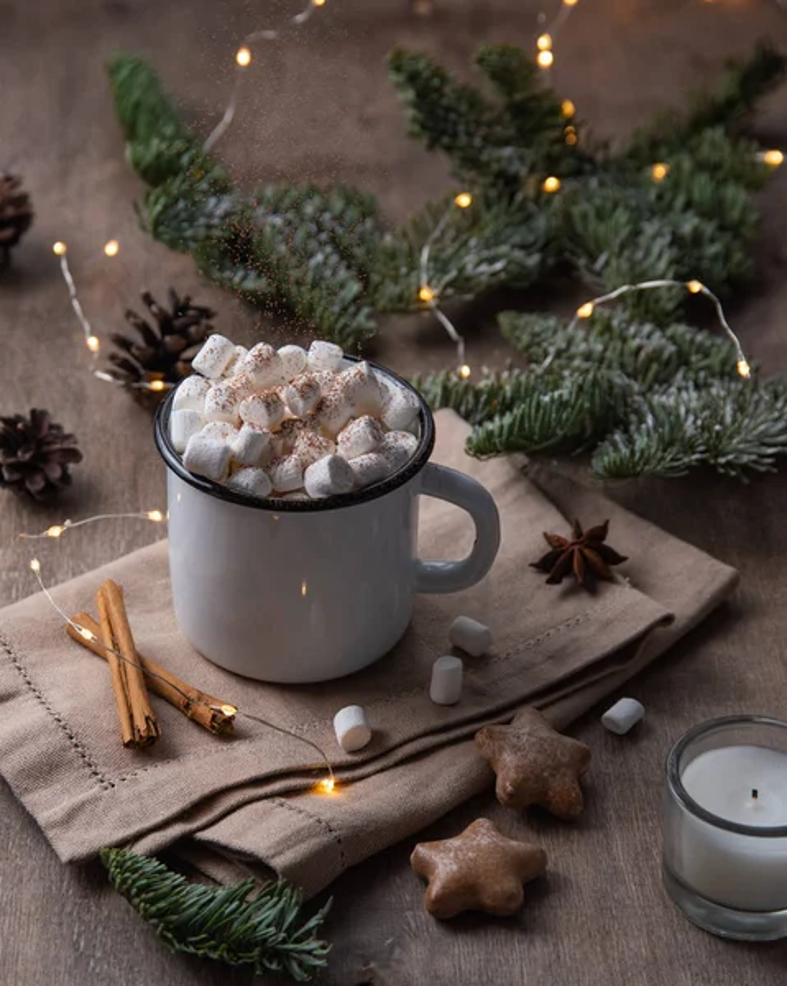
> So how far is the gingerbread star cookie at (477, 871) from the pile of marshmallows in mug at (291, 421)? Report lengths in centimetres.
16.3
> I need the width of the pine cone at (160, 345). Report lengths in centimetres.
4.6
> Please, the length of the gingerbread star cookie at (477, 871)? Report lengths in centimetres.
4.0
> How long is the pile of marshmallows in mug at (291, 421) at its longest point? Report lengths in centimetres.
8.2
